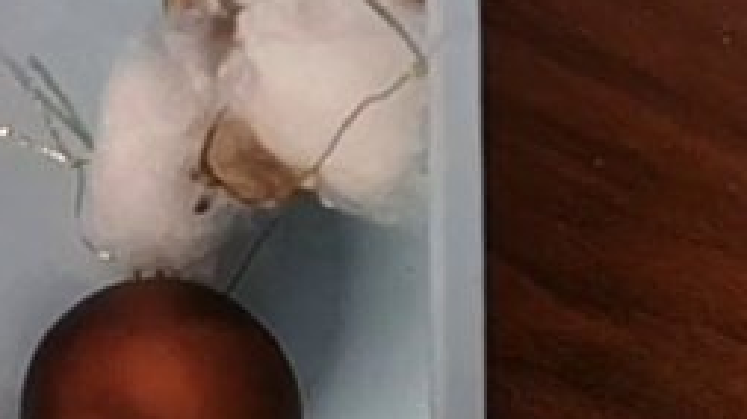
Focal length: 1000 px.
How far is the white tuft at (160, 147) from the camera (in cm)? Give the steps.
True span ≈ 4.2 cm
Opposite edges: (160, 30), (160, 269)
Span in pixels = 269 − 30 = 239 px
Depth = focal length × true span / span in pixels = 1000 × 4.2 / 239 = 17.6 cm
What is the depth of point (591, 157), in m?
0.188
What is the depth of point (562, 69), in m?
0.190
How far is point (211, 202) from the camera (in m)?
0.160
